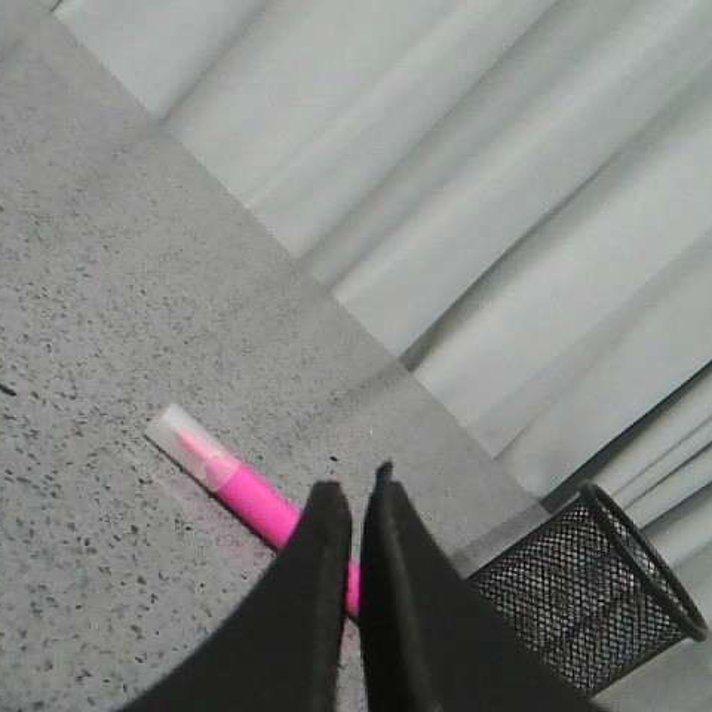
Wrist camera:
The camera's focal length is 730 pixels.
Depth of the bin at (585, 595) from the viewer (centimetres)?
33.9 centimetres

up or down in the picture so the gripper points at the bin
Down

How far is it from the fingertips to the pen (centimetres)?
17.0 centimetres

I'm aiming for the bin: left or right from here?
Right

